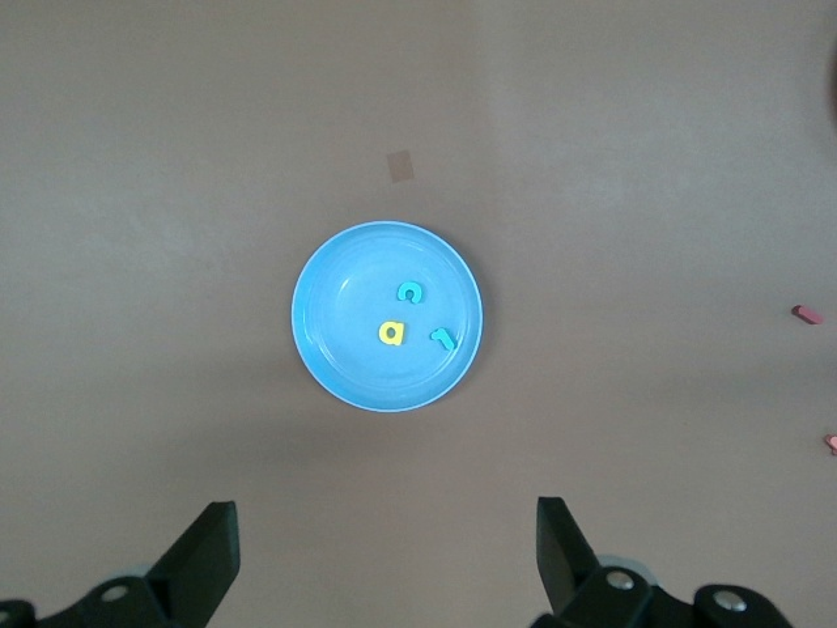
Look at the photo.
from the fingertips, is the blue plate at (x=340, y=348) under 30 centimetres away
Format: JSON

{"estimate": false}

